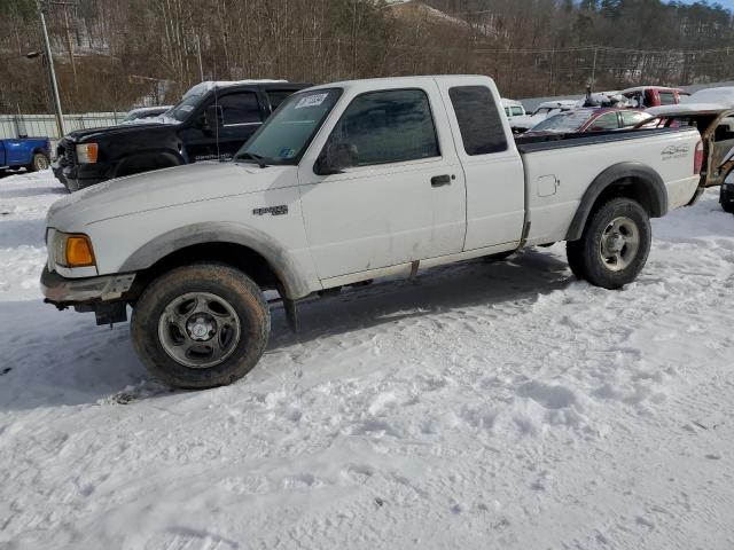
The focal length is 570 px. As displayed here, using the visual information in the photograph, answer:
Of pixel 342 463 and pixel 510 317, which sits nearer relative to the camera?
pixel 342 463

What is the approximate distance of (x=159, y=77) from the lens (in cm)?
4128

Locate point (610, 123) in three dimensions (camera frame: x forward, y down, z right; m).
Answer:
(12.62, -3.37, 5.40)

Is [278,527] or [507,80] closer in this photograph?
[278,527]

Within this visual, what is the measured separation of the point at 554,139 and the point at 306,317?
3.15 m

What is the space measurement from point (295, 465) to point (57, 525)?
3.56ft

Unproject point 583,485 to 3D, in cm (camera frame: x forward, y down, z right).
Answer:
(259, 96, 98)

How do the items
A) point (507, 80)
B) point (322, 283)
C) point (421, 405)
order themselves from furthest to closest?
point (507, 80) > point (322, 283) > point (421, 405)

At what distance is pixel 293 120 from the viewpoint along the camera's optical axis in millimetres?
4414

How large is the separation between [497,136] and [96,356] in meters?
3.67

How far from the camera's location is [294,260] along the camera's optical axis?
12.8ft

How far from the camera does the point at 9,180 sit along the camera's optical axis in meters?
17.0

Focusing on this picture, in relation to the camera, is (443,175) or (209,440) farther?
(443,175)

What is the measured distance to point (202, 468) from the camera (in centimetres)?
291

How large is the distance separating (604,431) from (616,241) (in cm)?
285

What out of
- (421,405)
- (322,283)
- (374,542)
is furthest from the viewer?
(322,283)

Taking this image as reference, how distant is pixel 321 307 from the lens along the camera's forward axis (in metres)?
5.41

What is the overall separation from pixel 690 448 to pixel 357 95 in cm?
301

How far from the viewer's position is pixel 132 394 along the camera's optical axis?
3.87 m

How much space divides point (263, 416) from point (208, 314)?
0.82 metres

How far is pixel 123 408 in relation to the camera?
12.0ft

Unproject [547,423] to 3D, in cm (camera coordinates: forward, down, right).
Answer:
(308, 80, 98)

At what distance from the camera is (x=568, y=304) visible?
16.3ft
